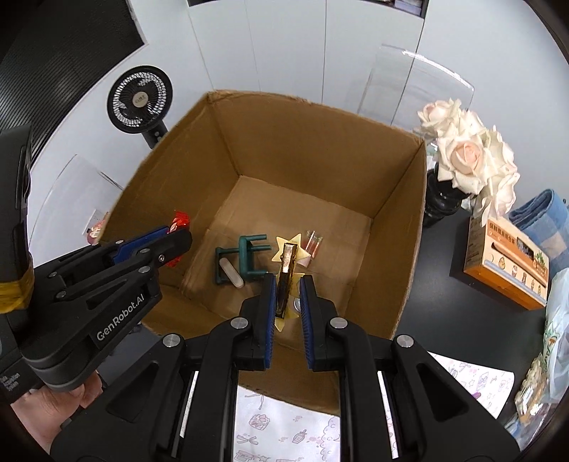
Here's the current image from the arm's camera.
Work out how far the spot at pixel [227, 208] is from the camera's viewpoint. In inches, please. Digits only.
16.1
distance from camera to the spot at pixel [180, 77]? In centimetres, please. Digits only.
108.5
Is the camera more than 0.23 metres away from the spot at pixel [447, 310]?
Yes
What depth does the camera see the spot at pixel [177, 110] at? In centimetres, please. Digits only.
124.1
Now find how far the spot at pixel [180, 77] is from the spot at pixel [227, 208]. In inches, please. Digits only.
51.0
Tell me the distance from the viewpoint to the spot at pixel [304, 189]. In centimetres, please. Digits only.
39.3
